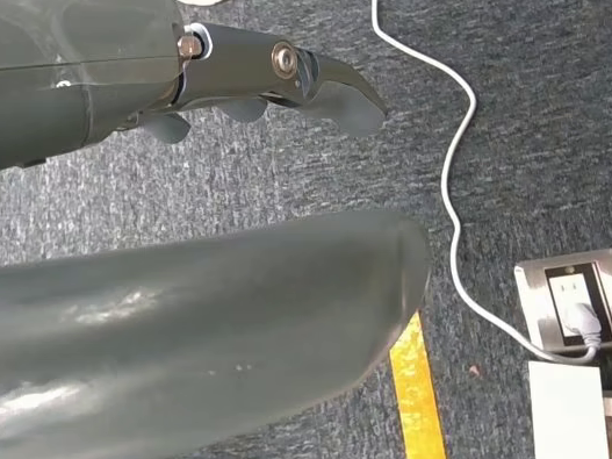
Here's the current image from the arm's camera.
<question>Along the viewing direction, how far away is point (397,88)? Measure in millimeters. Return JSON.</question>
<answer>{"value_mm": 756}</answer>
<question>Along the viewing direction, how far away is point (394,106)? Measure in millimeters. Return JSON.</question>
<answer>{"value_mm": 750}</answer>
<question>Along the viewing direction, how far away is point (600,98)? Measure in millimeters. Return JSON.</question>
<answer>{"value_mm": 708}</answer>
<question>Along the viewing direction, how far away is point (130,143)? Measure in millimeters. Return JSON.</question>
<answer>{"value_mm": 806}</answer>
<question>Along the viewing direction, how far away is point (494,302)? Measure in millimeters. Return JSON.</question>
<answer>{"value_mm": 666}</answer>
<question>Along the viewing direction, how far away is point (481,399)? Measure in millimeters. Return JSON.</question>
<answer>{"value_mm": 640}</answer>
